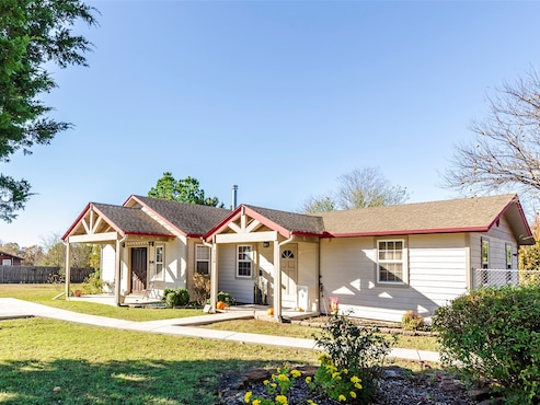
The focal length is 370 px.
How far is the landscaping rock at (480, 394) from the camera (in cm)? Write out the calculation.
Opposite edges: (467, 395), (491, 393)
True size ~ 27.2 cm
Size in pixels = sqrt((491 - 467)**2 + (395 - 393)**2) = 24 px
Distance from the camera = focal length * true size / size in pixels = 370 * 27.2 / 24 = 419.3 cm
